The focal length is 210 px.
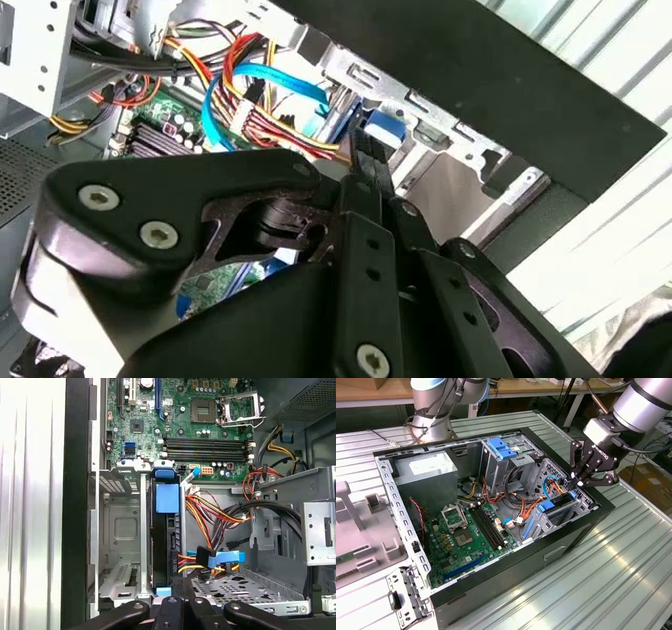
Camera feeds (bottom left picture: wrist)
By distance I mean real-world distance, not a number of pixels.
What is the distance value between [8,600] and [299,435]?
55.9 cm

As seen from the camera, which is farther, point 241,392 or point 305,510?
point 241,392

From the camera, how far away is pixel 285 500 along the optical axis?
0.276 metres

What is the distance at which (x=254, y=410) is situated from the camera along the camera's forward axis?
336 mm

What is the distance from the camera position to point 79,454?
0.549 feet

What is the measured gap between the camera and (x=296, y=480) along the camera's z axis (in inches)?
9.94

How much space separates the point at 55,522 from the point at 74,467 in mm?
201

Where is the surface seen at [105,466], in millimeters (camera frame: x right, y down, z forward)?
(-97, -63, 323)

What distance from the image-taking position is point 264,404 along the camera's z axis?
1.087 ft

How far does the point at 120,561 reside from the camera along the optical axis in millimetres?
329

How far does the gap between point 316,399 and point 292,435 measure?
0.345 ft

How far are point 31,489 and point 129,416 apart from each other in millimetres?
196

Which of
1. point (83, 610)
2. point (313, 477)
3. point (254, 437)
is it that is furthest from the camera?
point (254, 437)

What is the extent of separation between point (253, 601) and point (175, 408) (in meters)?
0.303

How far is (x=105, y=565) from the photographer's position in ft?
1.069

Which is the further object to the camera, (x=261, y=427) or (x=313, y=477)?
(x=261, y=427)

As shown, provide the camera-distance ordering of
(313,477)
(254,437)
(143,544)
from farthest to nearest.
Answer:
(254,437)
(313,477)
(143,544)

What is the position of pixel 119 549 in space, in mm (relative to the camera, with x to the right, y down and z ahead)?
(-77, 67, 331)

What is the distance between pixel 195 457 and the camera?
335 millimetres

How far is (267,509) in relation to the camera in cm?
30.3

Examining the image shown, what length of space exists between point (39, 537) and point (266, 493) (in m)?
0.361

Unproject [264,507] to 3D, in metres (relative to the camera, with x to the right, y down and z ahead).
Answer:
(0.133, 0.000, 0.285)
